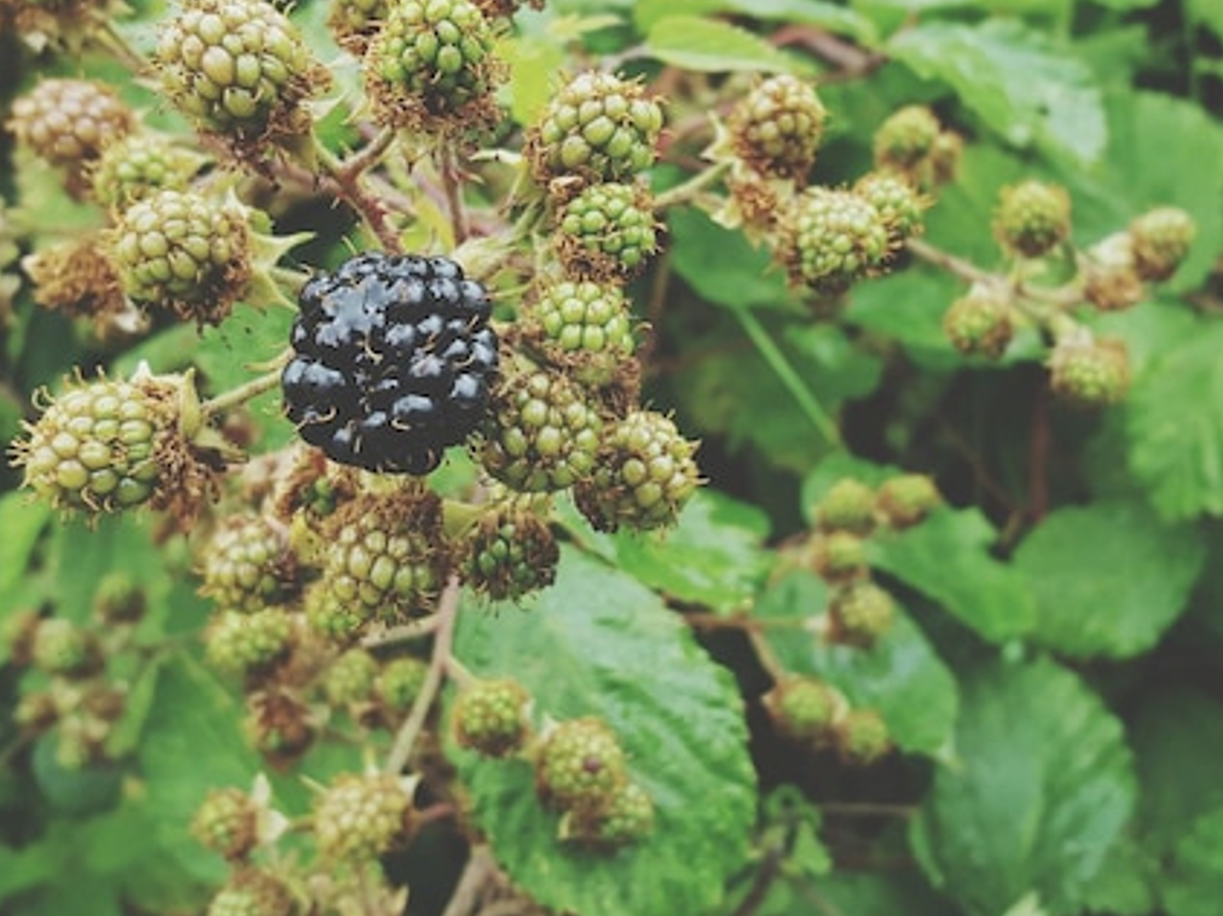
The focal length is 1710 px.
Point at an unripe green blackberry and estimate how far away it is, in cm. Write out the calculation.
Position in the image: (108, 444)
Edge pixels: (13, 462), (181, 430)
Span in pixels = sqrt((181 - 13)**2 + (462 - 430)**2) = 171 px
True span ~ 1.6 cm
Distance = focal length * true span / span in pixels = 1710 * 1.6 / 171 = 16.0 cm
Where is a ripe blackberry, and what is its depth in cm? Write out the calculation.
Position in the image: (389, 360)
Edge pixels: (334, 459), (447, 259)
Span in pixels = sqrt((447 - 334)**2 + (459 - 259)**2) = 230 px
True span ~ 2.0 cm
Distance = focal length * true span / span in pixels = 1710 * 2.0 / 230 = 14.9 cm
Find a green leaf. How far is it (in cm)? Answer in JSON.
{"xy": [656, 734], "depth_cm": 18.5}
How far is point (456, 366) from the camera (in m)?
0.150
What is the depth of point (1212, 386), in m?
0.238
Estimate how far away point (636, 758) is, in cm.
18.5
